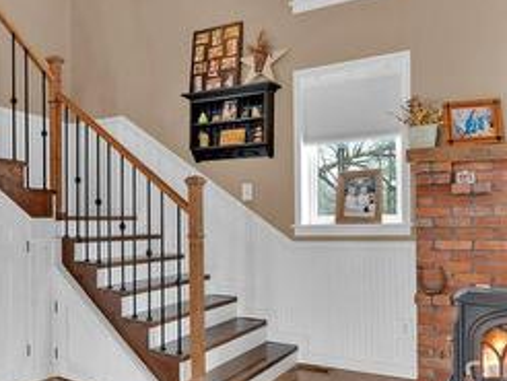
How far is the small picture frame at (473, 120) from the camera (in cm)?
295.9
